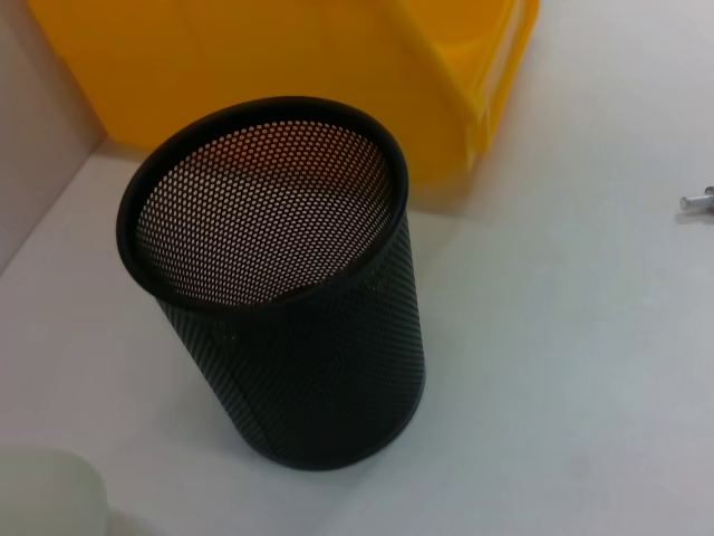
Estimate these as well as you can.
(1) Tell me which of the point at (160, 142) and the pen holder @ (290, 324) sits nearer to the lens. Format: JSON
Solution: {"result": "pen holder @ (290, 324)"}
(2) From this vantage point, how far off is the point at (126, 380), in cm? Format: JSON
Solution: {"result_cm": 28.4}
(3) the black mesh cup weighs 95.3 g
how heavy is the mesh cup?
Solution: 95.3 g
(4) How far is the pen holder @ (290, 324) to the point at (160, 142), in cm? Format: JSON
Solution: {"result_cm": 21.9}
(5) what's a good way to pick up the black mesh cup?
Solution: pinch its rim gently
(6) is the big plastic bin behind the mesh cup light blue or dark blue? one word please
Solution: yellow
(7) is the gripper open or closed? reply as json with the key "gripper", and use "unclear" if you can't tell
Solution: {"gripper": "unclear"}
